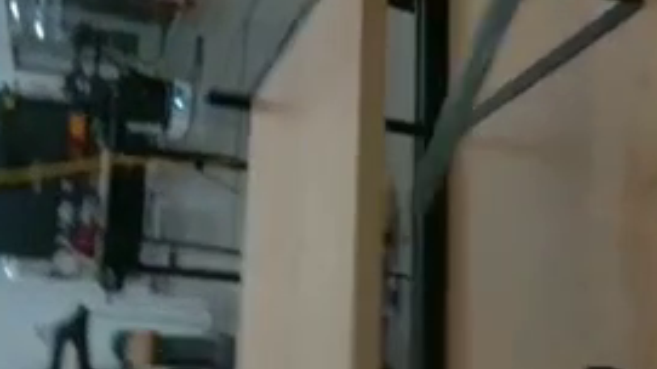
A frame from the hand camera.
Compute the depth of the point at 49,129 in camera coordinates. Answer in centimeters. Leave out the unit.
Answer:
232.9
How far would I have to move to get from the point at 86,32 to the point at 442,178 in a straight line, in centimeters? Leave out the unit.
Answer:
251.2
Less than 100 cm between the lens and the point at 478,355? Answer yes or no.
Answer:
Yes
